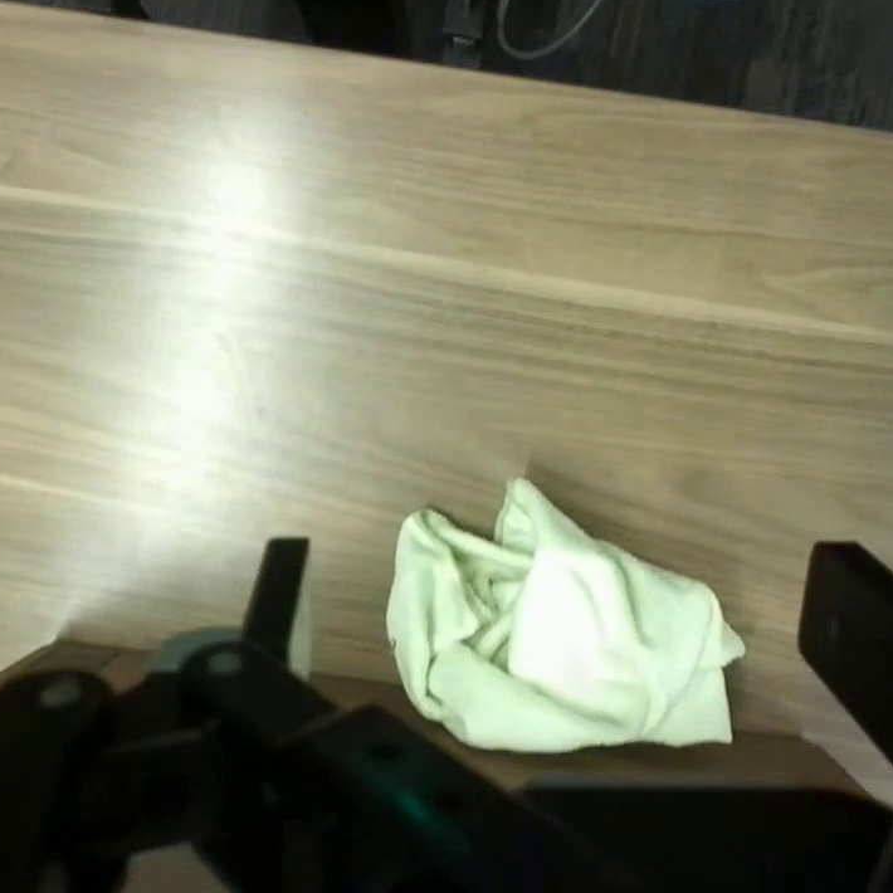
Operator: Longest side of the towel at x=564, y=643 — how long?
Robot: ~17.4 cm
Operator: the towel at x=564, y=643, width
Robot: ~12.1 cm
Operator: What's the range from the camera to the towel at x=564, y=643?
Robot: ~49.3 cm
